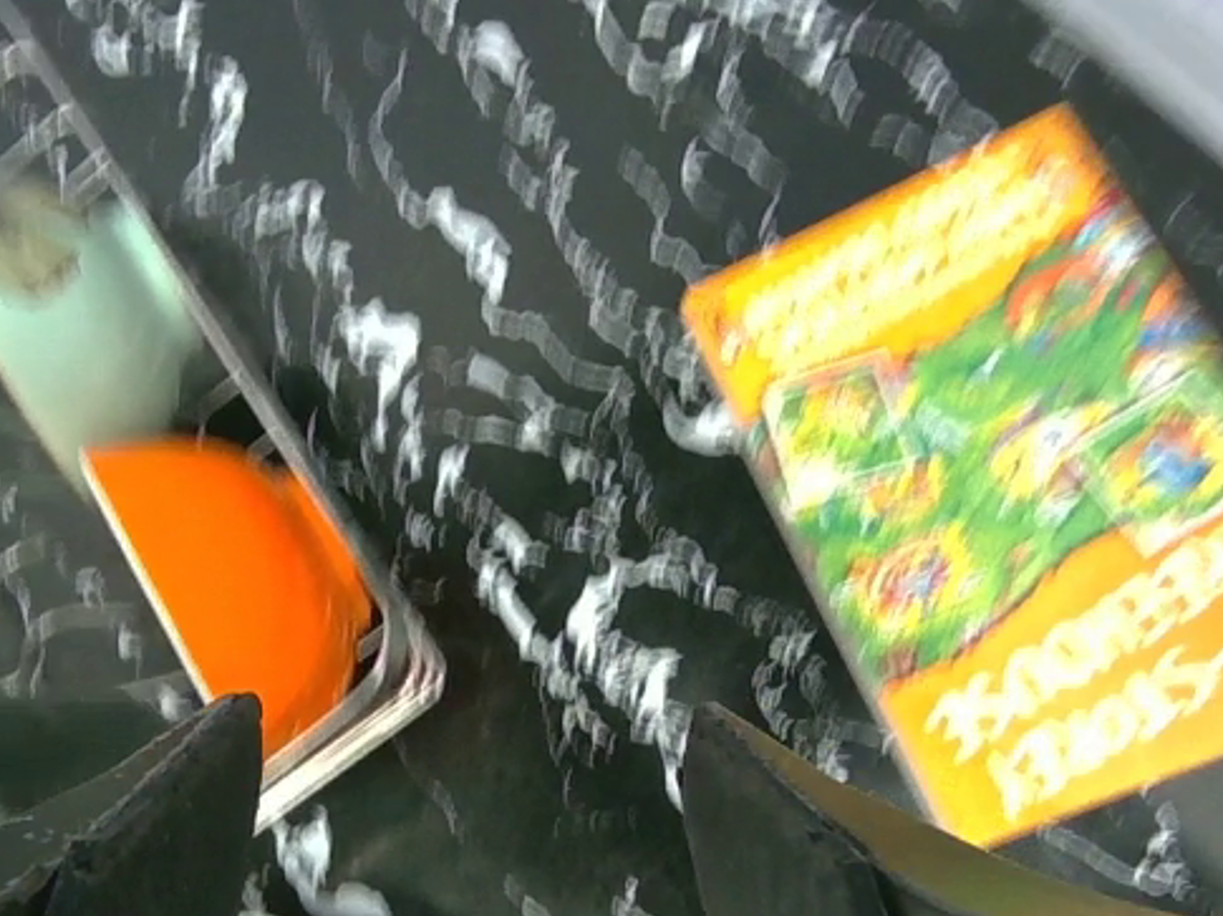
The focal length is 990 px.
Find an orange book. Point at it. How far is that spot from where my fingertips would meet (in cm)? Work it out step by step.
Where the fingertips would meet: pixel (462, 727), depth ≈ 14.9 cm
Orange book: pixel (1009, 442), depth ≈ 30.1 cm
Forward = object depth − fingertip depth = 30.1 − 14.9 = 15.2 cm
Right of the fingertips ≈ 16.6 cm
Down from the fingertips ≈ -6.7 cm
Distance = √(forward² + right² + down²) = √(15.2² + 16.6² + (-6.7)²) = 23.5 cm
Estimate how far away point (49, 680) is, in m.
0.420
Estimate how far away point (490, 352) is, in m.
0.383
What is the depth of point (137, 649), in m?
0.409
